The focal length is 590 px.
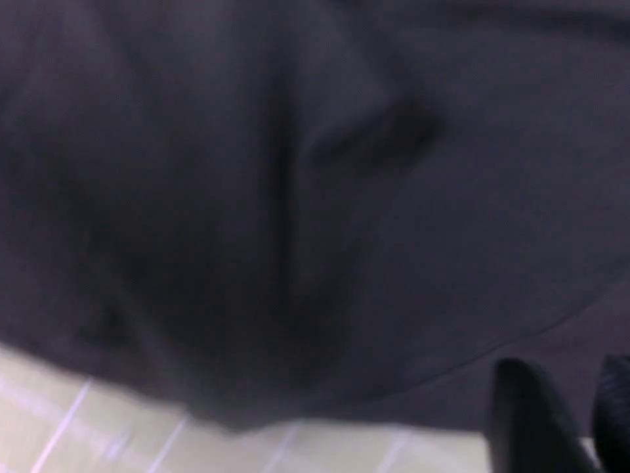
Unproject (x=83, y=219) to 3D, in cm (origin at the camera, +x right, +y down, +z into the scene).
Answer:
(-11.2, -0.8, 29.4)

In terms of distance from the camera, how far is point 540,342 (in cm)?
29.0

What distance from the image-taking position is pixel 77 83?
0.292 m

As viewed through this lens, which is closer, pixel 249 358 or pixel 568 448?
pixel 568 448

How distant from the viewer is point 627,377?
104mm

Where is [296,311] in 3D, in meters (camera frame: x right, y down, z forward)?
(-0.009, 0.037, 0.294)

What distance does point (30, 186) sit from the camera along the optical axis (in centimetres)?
29.6

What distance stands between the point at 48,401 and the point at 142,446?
1.99 inches

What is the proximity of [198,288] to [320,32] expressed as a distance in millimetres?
137

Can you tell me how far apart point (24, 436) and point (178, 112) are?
0.581 ft

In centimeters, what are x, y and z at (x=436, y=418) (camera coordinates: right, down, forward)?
(6.1, 9.1, 29.5)

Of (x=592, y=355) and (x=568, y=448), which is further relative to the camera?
(x=592, y=355)

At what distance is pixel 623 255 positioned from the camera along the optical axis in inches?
11.32

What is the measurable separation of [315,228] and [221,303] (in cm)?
5.9

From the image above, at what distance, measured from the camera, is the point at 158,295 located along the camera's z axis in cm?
29.6

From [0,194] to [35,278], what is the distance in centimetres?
4.4

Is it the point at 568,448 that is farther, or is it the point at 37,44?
the point at 37,44

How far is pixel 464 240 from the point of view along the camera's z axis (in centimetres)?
28.9

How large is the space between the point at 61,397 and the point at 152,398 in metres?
0.045

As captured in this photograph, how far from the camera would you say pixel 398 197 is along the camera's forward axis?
0.293 meters

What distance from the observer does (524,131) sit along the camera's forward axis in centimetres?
28.9
